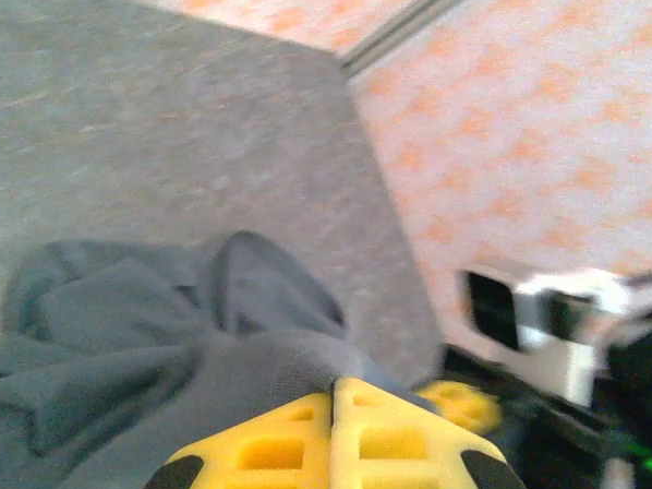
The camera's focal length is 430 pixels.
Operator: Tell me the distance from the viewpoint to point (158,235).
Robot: It's roughly 400 millimetres from the lens.
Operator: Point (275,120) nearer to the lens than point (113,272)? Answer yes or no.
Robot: no
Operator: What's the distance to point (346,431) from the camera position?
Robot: Point (346,431) sits about 69 millimetres away.
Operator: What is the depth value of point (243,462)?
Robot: 68 millimetres from the camera.
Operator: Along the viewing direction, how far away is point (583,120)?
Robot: Maybe 597 millimetres.
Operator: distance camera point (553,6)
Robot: It's 592 millimetres away.
